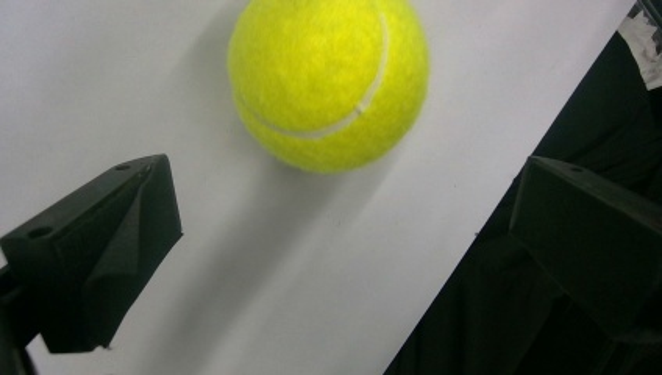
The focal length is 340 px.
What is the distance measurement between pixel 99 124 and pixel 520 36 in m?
0.20

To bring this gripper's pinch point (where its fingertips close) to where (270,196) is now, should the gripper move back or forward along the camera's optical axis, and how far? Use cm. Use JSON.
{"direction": "forward", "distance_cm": 4.5}

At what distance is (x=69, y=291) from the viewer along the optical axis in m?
0.05

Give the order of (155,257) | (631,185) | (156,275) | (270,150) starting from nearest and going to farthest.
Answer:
(155,257) → (270,150) → (156,275) → (631,185)

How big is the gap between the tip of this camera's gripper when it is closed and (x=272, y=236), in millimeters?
63

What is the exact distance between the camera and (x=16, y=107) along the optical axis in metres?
0.12

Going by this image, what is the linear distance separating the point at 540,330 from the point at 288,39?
281 millimetres

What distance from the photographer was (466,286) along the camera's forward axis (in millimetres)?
247

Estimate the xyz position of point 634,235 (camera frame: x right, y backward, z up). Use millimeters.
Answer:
(55, -61, -9)

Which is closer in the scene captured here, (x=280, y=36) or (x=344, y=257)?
(x=280, y=36)

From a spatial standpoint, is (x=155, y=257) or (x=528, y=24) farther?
(x=528, y=24)

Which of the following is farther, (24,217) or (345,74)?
(24,217)

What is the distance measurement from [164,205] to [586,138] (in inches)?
11.61

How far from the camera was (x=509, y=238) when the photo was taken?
25.6 centimetres

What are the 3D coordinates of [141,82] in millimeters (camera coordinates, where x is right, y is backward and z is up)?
(-74, -132, 41)

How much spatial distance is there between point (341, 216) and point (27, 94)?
0.13 m

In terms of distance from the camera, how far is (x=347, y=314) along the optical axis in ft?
0.56

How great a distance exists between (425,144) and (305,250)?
0.261 ft

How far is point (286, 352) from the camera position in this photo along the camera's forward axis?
16.5 centimetres

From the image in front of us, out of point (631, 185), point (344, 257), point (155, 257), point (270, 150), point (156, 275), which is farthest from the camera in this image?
point (631, 185)

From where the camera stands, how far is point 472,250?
25.2 centimetres

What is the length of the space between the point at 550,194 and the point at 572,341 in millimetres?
248

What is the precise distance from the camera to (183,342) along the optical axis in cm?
15.0

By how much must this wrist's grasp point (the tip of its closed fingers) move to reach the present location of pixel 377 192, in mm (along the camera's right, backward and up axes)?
(18, -59, -7)

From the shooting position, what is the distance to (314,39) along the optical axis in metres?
0.09

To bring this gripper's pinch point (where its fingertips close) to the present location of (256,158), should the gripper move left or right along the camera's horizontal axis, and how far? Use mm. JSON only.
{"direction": "left", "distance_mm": 37}

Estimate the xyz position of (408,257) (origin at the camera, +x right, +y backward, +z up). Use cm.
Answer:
(4.0, -17.7, -3.6)
